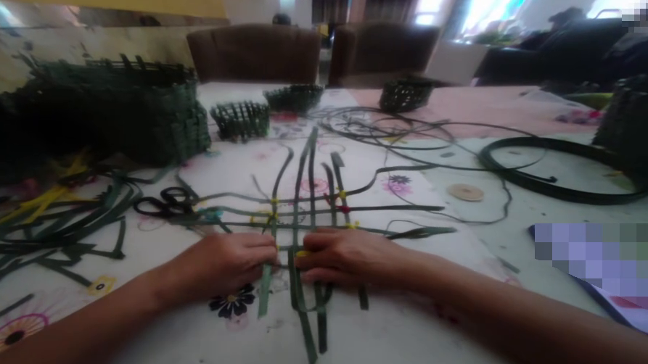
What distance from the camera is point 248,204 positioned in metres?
0.348

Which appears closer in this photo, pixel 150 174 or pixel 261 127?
pixel 150 174

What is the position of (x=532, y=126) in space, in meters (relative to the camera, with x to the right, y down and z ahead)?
(0.608, -0.214, 0.746)

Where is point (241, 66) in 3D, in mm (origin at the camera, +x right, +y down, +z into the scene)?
(-472, -868, 1267)

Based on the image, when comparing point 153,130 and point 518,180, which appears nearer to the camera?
point 153,130

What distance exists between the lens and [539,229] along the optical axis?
373 millimetres

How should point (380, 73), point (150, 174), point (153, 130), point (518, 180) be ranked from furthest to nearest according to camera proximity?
point (380, 73)
point (518, 180)
point (150, 174)
point (153, 130)

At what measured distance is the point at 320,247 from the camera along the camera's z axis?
25.8cm

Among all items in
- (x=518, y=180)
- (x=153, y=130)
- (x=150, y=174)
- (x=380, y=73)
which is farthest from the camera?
(x=380, y=73)

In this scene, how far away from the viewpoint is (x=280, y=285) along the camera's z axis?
260mm

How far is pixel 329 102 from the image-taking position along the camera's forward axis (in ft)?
2.847

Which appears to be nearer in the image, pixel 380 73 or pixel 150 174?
pixel 150 174

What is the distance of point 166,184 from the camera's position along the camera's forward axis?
402 millimetres

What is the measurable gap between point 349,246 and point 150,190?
0.377 metres

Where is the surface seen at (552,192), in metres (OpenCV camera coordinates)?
(0.415, 0.026, 0.463)

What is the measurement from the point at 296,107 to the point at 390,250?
27.30 inches

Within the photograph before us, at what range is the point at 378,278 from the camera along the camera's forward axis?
8.65 inches

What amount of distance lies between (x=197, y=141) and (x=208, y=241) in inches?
13.77

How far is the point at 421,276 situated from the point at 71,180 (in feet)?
1.956

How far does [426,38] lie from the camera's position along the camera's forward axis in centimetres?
155.8

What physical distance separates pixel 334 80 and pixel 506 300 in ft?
5.741

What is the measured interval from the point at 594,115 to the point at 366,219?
34.67 inches

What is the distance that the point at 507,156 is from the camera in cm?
56.4
